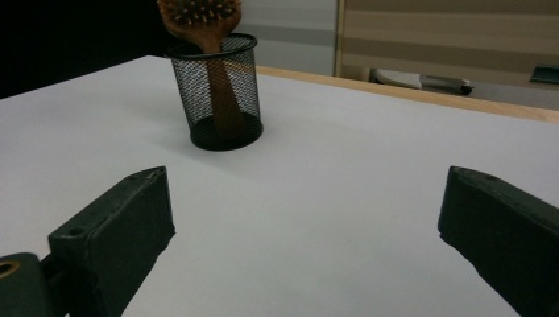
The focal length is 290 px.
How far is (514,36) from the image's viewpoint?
1.073 meters

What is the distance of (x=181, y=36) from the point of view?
289 millimetres

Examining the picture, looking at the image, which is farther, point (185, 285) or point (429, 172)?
point (429, 172)

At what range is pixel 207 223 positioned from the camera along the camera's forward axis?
0.707 feet

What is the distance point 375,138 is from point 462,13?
1.161m

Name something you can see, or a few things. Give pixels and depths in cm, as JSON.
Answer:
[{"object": "brush", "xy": [201, 20], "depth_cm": 27.9}, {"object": "cup", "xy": [220, 93], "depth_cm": 27.1}]

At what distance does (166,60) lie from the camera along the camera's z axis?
0.600 m

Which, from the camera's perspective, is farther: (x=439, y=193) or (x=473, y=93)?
(x=473, y=93)

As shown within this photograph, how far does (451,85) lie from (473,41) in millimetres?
744

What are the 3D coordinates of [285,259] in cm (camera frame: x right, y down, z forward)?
(0.4, 6.6, 18.6)

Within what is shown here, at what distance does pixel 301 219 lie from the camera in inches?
8.45

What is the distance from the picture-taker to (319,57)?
149.4cm

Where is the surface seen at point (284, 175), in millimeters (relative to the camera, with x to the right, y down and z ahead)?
(5, 15, 261)

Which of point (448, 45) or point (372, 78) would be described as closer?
point (448, 45)

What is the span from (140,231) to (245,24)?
5.759ft

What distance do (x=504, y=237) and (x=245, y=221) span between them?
0.554 feet

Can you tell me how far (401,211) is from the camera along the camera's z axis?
216mm

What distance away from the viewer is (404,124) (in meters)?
0.327
